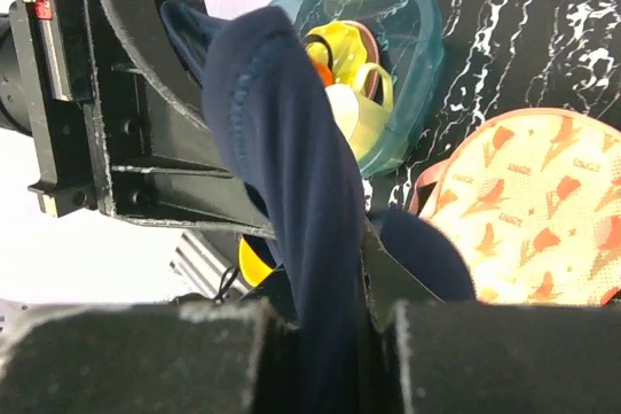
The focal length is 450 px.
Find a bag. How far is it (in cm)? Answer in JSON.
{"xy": [549, 201], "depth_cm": 39.1}
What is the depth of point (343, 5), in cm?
71.2
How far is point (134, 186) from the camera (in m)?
0.182
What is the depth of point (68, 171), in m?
0.173
